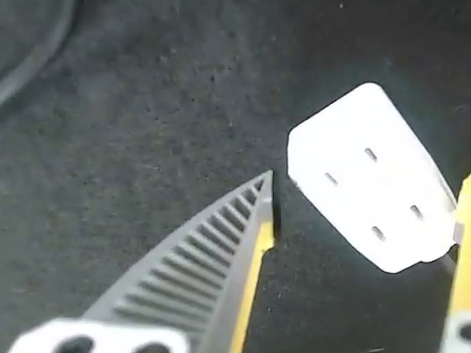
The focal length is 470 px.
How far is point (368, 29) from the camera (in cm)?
11.9
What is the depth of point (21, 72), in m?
0.126
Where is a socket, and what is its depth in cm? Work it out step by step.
Pixel: (375, 178)
Endpoints: (320, 111), (428, 262)
Size in the image = √((428 - 320)² + (262 - 111)²) = 186 px
Physical size ≈ 4.7 cm
Distance = focal length × physical size / size in the image = 470 × 4.7 / 186 = 11.9 cm
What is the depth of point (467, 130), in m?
0.132
